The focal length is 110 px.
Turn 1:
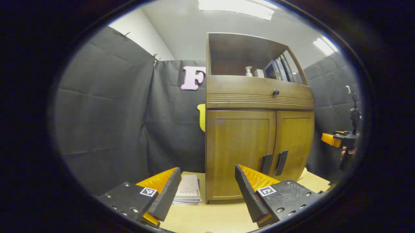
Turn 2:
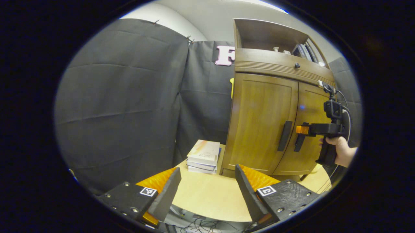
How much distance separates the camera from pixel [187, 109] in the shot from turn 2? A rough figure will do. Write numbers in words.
one thousand sixty-four millimetres
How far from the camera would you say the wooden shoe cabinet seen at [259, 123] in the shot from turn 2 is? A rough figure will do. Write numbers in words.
four hundred sixteen millimetres
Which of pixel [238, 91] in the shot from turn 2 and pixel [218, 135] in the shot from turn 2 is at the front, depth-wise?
pixel [238, 91] in the shot from turn 2
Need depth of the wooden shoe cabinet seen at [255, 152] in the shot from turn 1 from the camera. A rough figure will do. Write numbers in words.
three hundred eighty-five millimetres
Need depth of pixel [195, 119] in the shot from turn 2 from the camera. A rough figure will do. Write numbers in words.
one thousand eighty-nine millimetres
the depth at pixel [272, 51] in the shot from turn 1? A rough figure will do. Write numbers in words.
five hundred thirty-three millimetres
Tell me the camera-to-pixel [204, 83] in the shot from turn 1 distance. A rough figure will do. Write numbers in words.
one thousand fifteen millimetres
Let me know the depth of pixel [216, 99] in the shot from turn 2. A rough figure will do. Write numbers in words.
one thousand twenty-two millimetres
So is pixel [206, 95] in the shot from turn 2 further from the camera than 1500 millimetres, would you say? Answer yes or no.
no
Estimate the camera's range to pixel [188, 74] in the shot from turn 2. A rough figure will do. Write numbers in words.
one thousand thirteen millimetres
